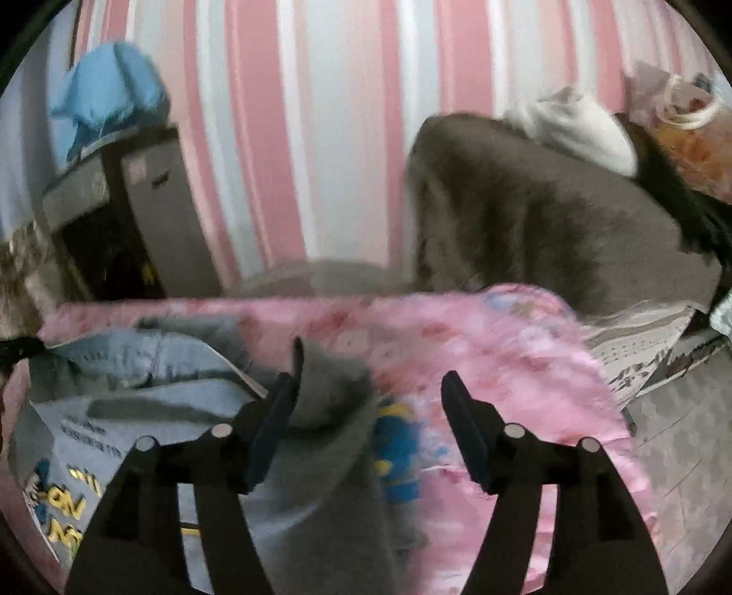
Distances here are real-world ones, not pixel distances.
Question: Can you estimate how far pixel x=196, y=291 is from pixel x=314, y=172?
Answer: Straight line: 491 millimeters.

Question: Out of pixel x=163, y=123 and pixel x=482, y=238, which is closer in?
Answer: Pixel x=482, y=238.

Question: Given pixel x=157, y=308 and pixel x=173, y=370, return the one closer to the camera.
Answer: Pretty sure it's pixel x=173, y=370.

